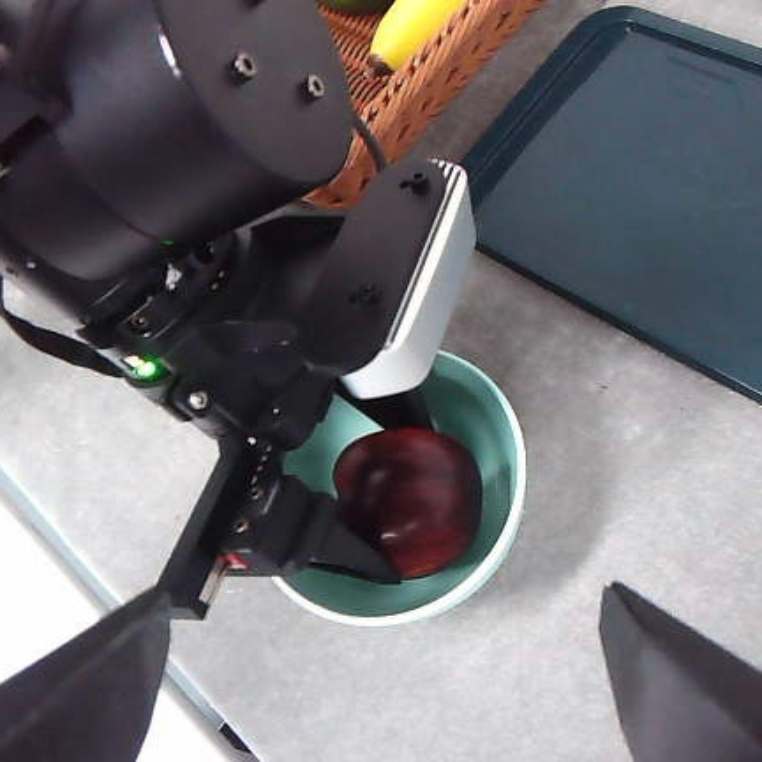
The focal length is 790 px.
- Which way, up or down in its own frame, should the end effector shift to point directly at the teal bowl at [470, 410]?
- Down
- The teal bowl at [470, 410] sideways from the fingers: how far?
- Right 0.038m
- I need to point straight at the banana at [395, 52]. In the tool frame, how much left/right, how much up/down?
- Right 0.006m and up 0.102m
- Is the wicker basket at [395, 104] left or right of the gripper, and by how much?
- Right 0.005m
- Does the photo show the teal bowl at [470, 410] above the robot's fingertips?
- Yes
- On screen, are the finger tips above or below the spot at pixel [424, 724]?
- Above
